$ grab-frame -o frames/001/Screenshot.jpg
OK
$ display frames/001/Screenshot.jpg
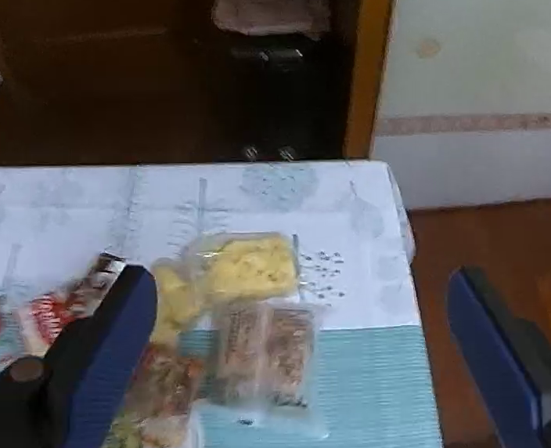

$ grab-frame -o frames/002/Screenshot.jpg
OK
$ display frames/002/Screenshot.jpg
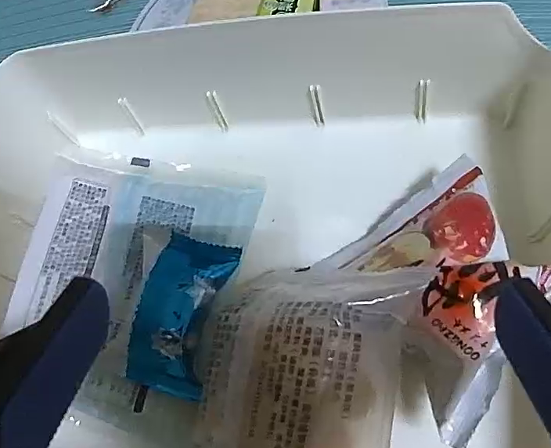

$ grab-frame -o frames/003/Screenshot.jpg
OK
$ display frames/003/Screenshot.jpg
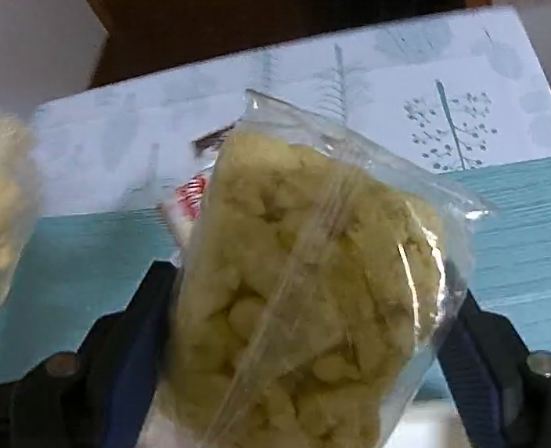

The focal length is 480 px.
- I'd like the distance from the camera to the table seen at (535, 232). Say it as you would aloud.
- Thirty-five centimetres
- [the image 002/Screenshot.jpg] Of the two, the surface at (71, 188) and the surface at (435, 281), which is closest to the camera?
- The surface at (435, 281)
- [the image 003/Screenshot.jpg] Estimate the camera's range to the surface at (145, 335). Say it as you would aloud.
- Nine centimetres
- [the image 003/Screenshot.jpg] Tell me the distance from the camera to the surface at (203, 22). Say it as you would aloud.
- One hundred sixty-two centimetres
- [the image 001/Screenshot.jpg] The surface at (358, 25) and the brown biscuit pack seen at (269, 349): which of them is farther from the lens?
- The surface at (358, 25)
